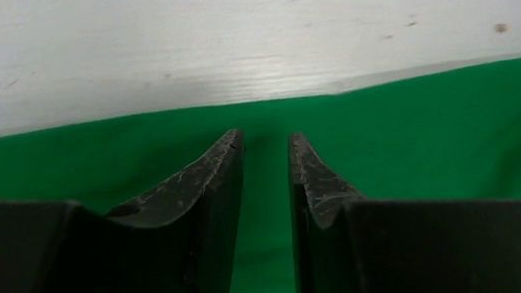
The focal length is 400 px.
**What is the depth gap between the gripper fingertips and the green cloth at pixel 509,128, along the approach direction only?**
About 40 mm

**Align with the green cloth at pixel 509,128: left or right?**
Right

